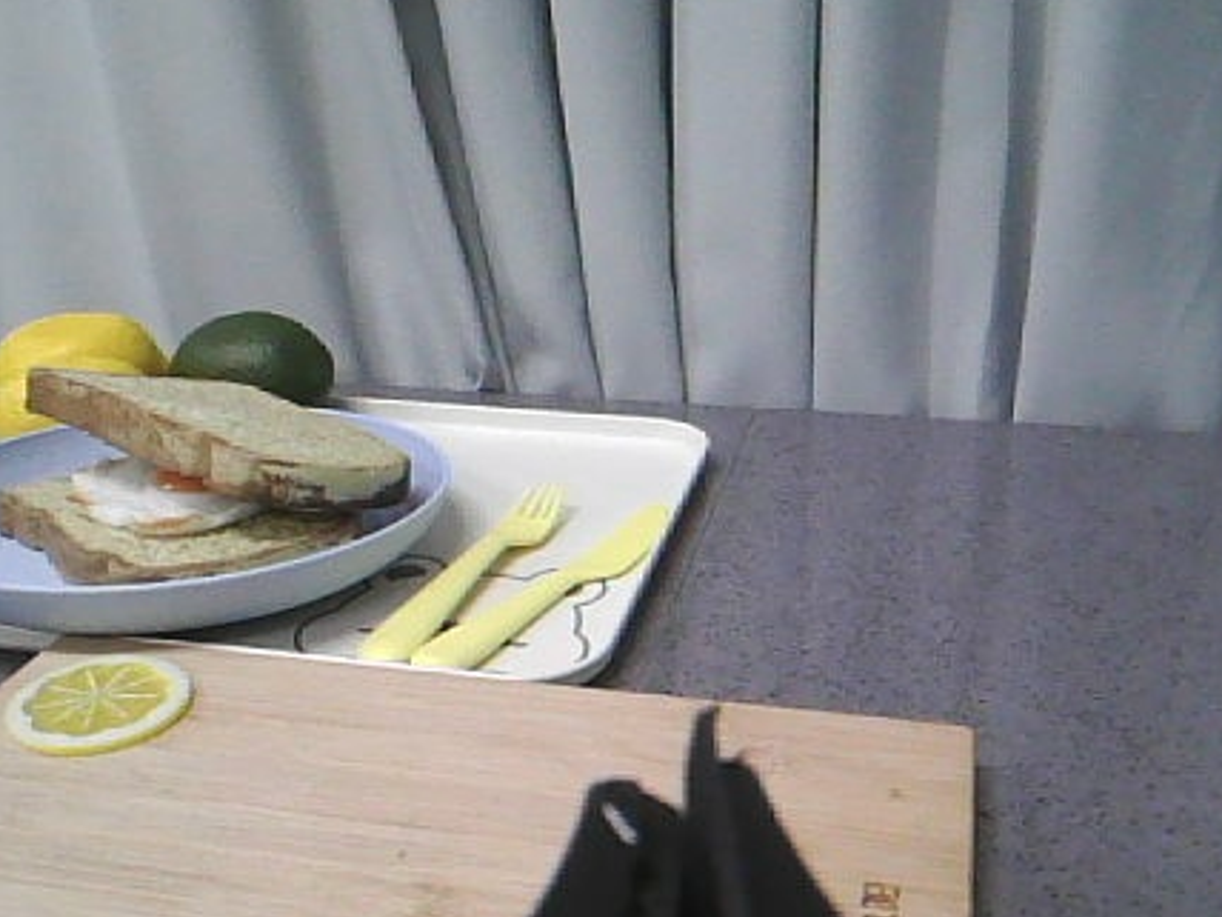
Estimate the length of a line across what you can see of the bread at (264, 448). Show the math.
True size ≈ 16.2 cm
Edge pixels: (38, 369), (401, 497)
Size in pixels = sqrt((401 - 38)^2 + (497 - 369)^2) = 385 px
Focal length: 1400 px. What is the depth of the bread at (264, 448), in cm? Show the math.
Depth = focal length * true size / size in pixels = 1400 * 16.2 / 385 = 58.9 cm
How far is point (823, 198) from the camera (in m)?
0.726
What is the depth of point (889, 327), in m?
0.754
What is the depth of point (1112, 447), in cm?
72.3
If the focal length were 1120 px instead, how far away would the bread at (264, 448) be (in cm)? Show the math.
Depth = focal length * true size / size in pixels = 1120 * 16.2 / 385 = 47.1 cm
